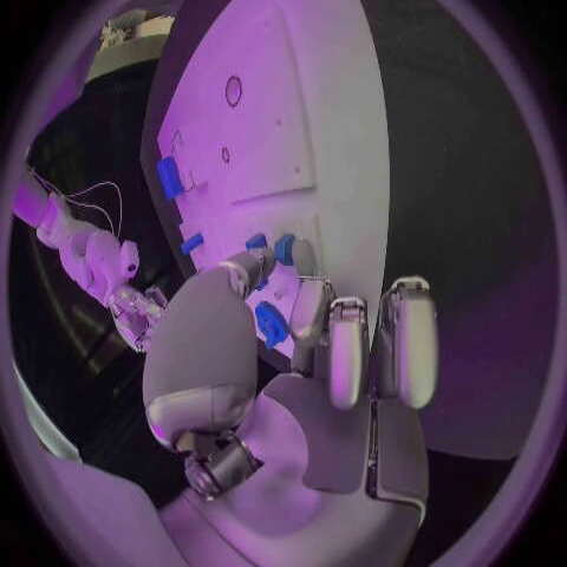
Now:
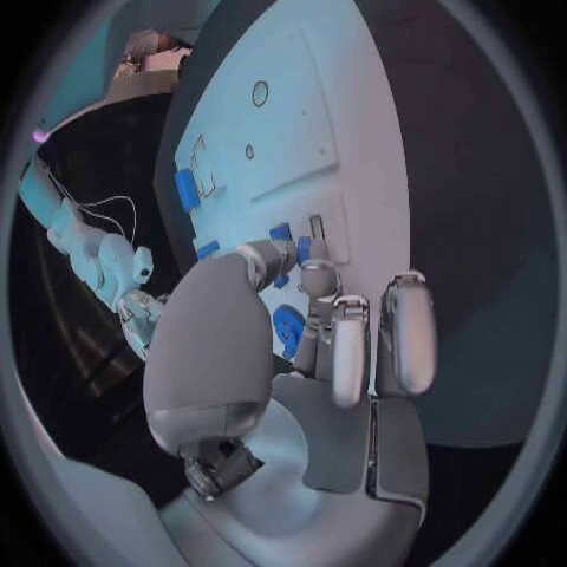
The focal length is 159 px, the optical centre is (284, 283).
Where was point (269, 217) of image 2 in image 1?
[248, 223]
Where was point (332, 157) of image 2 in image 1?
[308, 178]
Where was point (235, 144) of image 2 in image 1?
[212, 143]
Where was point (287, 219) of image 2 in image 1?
[264, 228]
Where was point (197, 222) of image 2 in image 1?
[183, 209]
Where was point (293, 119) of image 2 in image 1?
[268, 128]
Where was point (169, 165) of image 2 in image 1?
[152, 151]
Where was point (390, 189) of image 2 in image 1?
[368, 221]
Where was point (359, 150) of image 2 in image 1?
[339, 173]
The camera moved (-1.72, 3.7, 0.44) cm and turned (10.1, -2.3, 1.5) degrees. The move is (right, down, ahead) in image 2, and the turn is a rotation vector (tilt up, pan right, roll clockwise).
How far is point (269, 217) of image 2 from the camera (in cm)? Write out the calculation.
In image 1: (248, 223)
Lens distortion: too large to triangulate
Estimated depth ≈ 17.0 cm
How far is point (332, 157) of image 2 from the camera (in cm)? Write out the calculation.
In image 1: (308, 178)
Lens distortion: too large to triangulate
Estimated depth ≈ 10.5 cm
